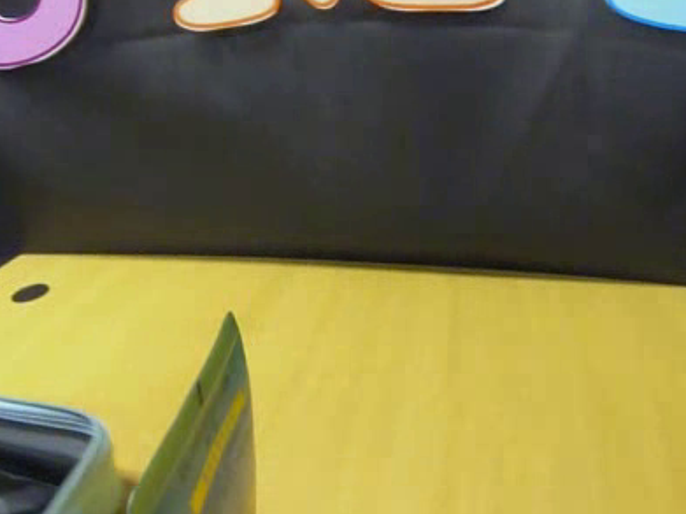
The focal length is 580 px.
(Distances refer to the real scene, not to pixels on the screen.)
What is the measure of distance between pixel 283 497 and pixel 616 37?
0.646 m

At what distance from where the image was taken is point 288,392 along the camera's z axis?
0.469 metres

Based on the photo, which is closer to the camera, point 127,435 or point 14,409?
point 14,409

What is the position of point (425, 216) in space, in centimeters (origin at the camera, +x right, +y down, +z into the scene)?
(10.2, -5.7, 67.7)

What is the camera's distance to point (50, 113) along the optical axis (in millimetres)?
658

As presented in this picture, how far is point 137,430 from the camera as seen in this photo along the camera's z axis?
0.428 m

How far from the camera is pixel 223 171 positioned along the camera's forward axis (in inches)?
26.67

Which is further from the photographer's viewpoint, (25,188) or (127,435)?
(25,188)

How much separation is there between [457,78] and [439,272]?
0.265 metres

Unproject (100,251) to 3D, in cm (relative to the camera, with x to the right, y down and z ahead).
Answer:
(-34.3, -1.6, 74.9)

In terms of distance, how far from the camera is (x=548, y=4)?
0.557m

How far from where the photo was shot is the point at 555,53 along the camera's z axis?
22.77 inches

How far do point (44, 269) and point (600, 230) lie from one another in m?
0.781

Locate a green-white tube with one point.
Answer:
(195, 507)

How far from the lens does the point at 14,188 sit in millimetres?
711

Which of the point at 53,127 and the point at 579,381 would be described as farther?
the point at 53,127

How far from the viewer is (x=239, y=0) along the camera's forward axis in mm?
582

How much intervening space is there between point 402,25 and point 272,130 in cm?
21.1
